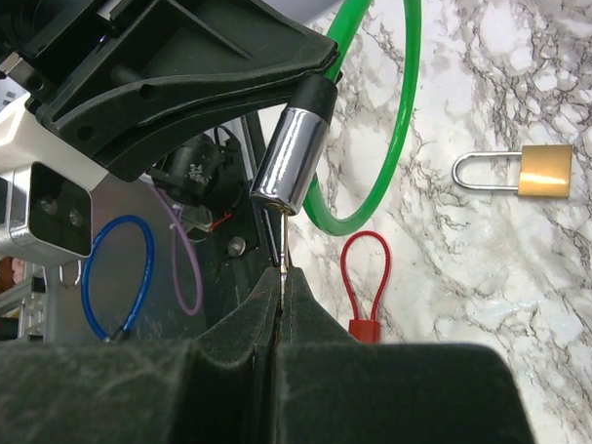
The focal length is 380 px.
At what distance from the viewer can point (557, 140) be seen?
403 millimetres

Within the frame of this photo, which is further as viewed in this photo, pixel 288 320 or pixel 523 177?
pixel 523 177

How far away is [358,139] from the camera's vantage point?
0.523 m

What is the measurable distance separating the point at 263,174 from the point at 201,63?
0.063 meters

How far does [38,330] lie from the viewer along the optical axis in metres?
0.729

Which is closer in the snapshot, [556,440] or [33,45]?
[33,45]

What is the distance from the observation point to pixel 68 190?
199 millimetres

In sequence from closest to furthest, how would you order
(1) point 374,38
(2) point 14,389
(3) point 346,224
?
(2) point 14,389 < (3) point 346,224 < (1) point 374,38

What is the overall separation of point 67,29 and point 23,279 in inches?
32.24

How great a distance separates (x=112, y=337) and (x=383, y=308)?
0.433 metres

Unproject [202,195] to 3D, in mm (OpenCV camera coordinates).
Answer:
(-122, -34, 502)

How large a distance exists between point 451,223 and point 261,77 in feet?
1.101

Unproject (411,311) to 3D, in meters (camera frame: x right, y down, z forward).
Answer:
(0.128, 0.100, 0.423)

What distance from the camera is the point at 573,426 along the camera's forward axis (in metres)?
0.329

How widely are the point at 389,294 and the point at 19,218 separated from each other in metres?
0.365

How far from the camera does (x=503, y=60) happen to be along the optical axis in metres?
0.457

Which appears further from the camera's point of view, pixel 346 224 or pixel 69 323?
pixel 69 323

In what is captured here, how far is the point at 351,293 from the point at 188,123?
1.063 ft

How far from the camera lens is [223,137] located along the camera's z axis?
634 millimetres

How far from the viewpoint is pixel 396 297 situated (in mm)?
435

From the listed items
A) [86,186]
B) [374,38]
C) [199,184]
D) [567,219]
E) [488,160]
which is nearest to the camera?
[86,186]

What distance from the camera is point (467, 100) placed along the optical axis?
1.525ft

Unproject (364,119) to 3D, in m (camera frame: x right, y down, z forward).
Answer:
(0.094, -0.141, 0.528)
